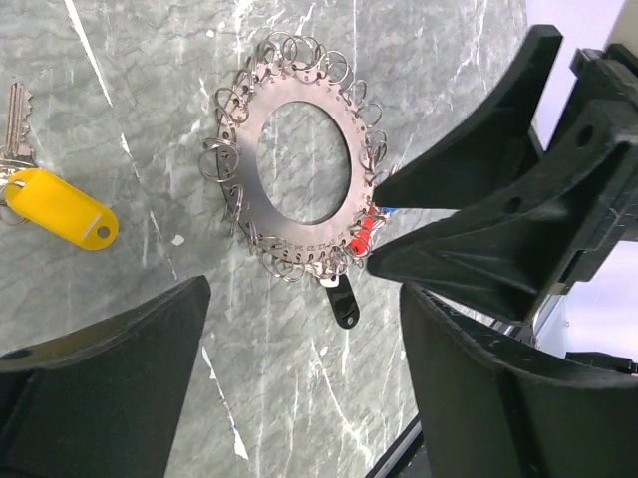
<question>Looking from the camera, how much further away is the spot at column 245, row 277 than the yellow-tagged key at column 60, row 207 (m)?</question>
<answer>Close to 0.074 metres.</answer>
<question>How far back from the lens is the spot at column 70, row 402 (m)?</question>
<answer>About 0.068 metres.</answer>
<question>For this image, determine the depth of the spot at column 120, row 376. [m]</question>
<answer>I'd say 0.085 metres.</answer>
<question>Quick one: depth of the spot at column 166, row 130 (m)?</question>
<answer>Roughly 0.211 metres.</answer>
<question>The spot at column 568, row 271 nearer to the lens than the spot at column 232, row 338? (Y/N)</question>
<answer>Y.</answer>
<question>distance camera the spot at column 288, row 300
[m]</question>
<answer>Around 0.273 metres.</answer>
